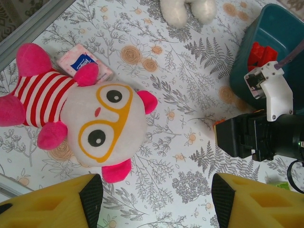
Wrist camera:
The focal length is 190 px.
- Up or down from the gripper's aim in the wrist cam: how far to the small pink packet near <73, 58>?
- 0.024 m up
- By how much should the gripper move forward to bring its tips level with the small pink packet near <73, 58>?
- About 0.229 m
- Of the floral cloth near <190, 101> and the pink-and-white doll near <95, 125>, which is nearer to your fingertips?
- The pink-and-white doll
- sideways move needed to align with the small pink packet near <73, 58>?
- 0.129 m left
